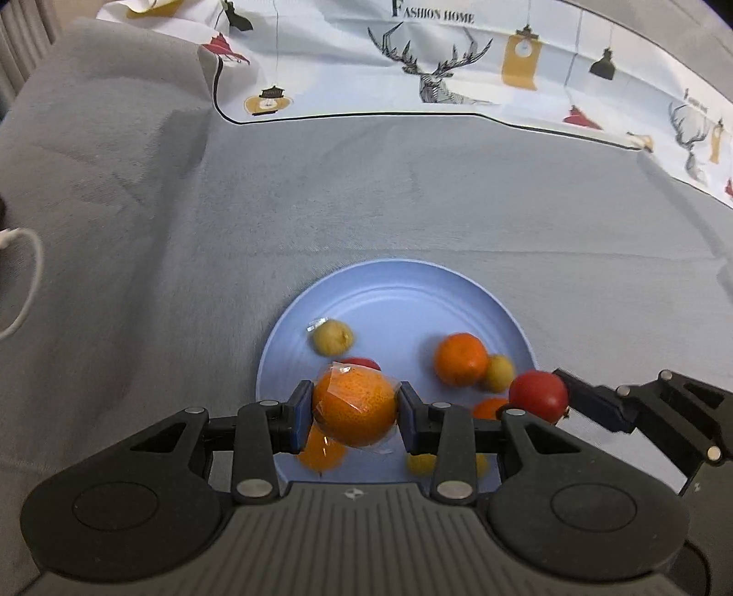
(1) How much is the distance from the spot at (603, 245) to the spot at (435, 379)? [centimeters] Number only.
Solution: 26.5
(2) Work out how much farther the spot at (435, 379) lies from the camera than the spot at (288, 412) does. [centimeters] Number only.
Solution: 13.2
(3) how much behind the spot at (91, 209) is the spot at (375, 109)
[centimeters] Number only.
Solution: 22.0
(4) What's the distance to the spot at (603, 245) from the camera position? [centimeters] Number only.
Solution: 30.8
